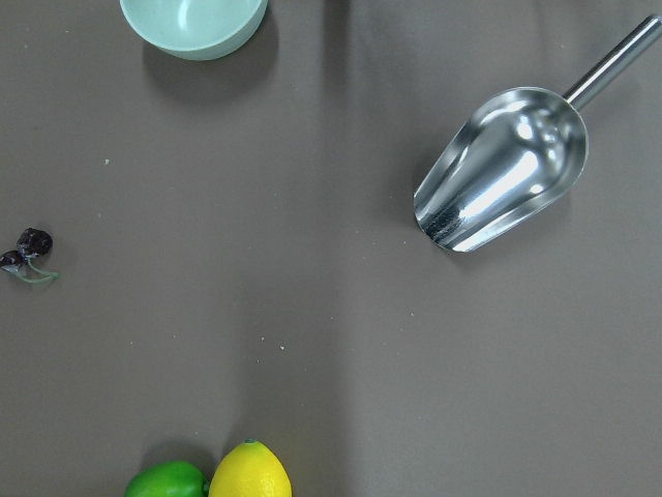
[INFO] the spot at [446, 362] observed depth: 41 cm
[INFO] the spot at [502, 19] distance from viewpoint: 44 cm
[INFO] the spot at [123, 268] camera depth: 45 cm
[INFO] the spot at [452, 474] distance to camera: 40 cm
